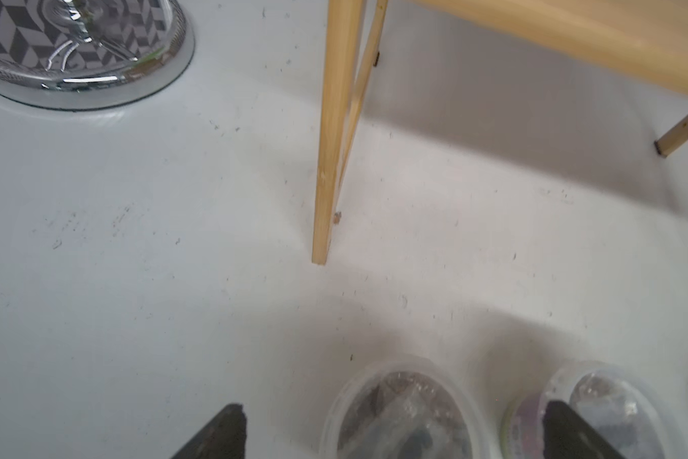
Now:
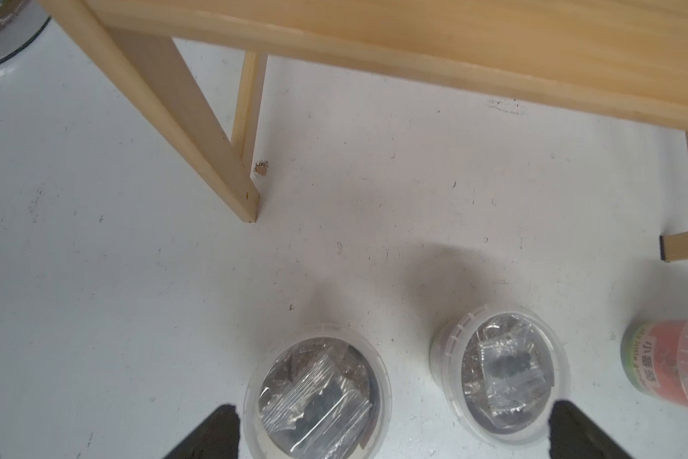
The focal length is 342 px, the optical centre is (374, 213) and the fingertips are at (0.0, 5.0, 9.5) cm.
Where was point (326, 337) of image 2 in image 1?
[413, 371]
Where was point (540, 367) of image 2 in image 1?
[648, 445]
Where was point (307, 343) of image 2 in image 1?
[392, 376]
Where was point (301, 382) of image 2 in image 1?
[386, 421]
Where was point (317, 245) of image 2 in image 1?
[382, 295]
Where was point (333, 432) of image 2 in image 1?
out of view
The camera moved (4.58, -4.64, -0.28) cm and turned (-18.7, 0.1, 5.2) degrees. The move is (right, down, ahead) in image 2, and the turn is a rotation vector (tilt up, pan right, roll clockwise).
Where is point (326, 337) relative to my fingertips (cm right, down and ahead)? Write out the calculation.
Same point in image 1: (413, 371)
Lens distortion: small
With the camera's turn undone = (413, 371) rotated by (18.7, -0.1, -5.2) degrees = (417, 246)
Shift in x = 417 - 326 = 91 px
Pixels from centre = 417 - 374 = 43 px
Depth = (focal length * move right - pixels from centre * move ahead) / shift = (342 * 4.58 - 43 * (-0.28)) / 91 = (1566.36 - (-12.04)) / 91 = 1578.4 / 91 = 17.3 cm
Right of the camera: about -2.5 cm
Down from the camera: about 5.9 cm
From the fingertips = (right, down, depth) - fingertips = (-2.5, 5.9, 17.3) - (0.0, 5.0, 9.5) = (-2.5, 0.9, 7.8) cm
Would closing now pinch that exact spot? no
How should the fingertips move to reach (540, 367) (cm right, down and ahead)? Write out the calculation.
Same point in image 1: (648, 445)
Lens distortion: small
With the camera's turn undone = (648, 445) rotated by (18.7, -0.1, -5.2) degrees = (623, 287)
Shift in x = 623 - 540 = 83 px
Pixels from centre = 623 - 374 = 249 px
Depth = (focal length * move right - pixels from centre * move ahead) / shift = (342 * 4.58 - 249 * (-0.28)) / 83 = (1566.36 - (-69.72)) / 83 = 1636.08 / 83 = 19.7 cm
Right of the camera: about 9.5 cm
Down from the camera: about 8.3 cm
From the fingertips = (right, down, depth) - fingertips = (9.5, 8.3, 19.7) - (0.0, 5.0, 9.5) = (9.5, 3.3, 10.2) cm
Would closing now pinch that exact spot? no
